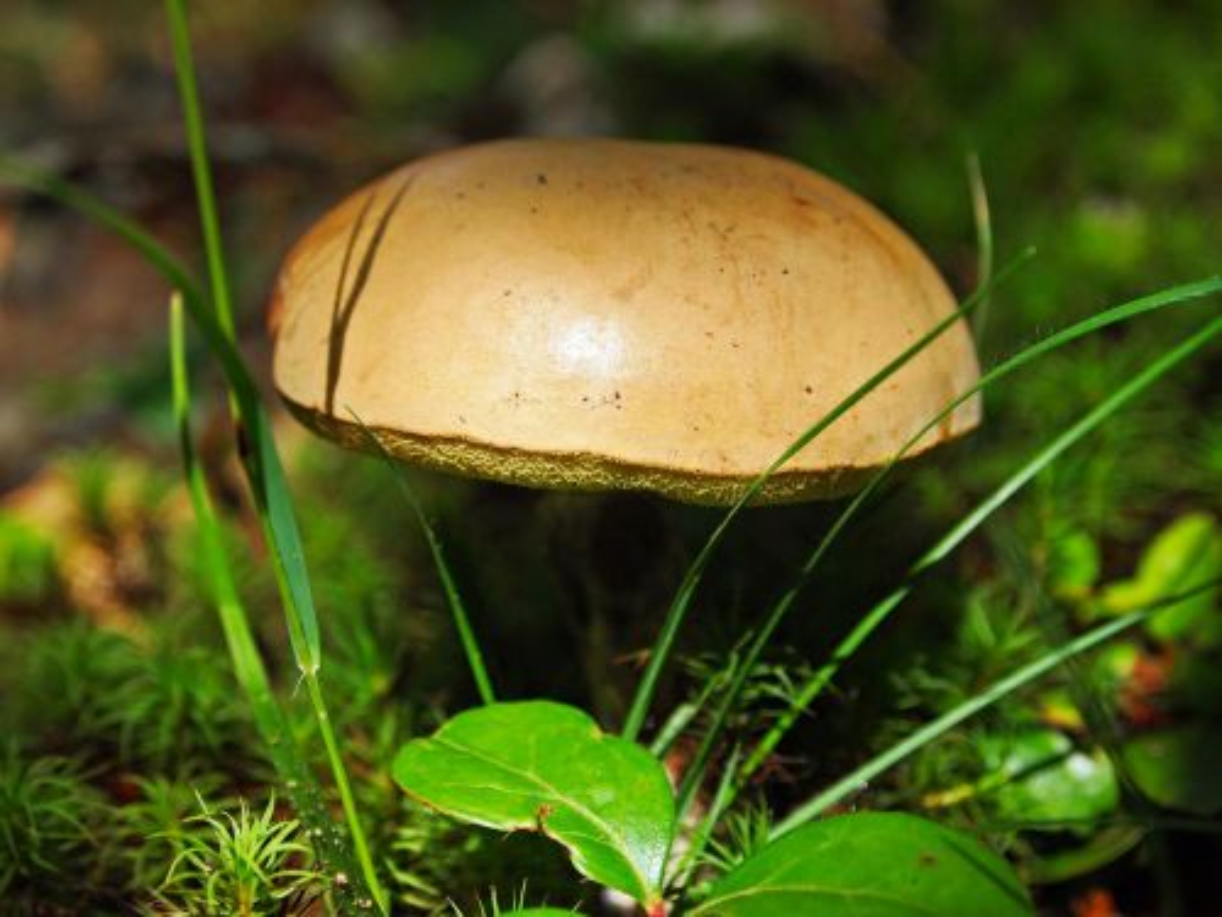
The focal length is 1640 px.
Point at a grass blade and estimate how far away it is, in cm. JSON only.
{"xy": [238, 622], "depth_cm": 19.2}
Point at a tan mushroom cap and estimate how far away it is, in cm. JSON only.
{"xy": [617, 321], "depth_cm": 19.1}
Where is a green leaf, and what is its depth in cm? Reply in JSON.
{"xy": [551, 788], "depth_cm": 18.9}
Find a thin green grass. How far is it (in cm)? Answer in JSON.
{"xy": [756, 487], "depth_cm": 19.1}
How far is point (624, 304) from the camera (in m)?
0.193
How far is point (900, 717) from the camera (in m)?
0.255
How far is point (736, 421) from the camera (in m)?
0.191
